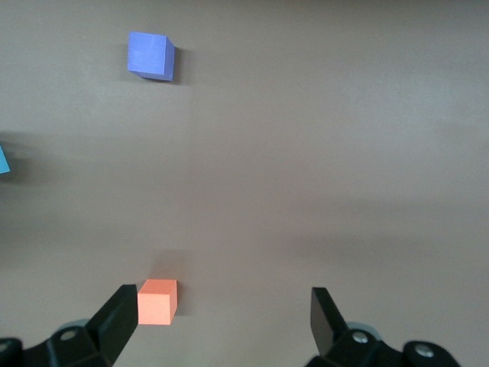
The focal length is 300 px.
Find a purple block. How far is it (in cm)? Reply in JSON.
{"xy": [150, 56], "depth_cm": 47.0}
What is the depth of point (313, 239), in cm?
59.1
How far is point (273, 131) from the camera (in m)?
0.552
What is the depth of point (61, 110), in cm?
53.9
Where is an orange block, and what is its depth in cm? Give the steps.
Pixel: (157, 302)
Opposite edges: (157, 279), (157, 325)
Apparent span = 325 − 279 = 46 px
True span ≈ 8.5 cm
Depth = focal length × true span / apparent span = 300 × 8.5 / 46 = 55.4 cm
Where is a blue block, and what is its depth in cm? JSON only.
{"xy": [3, 160], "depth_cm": 53.7}
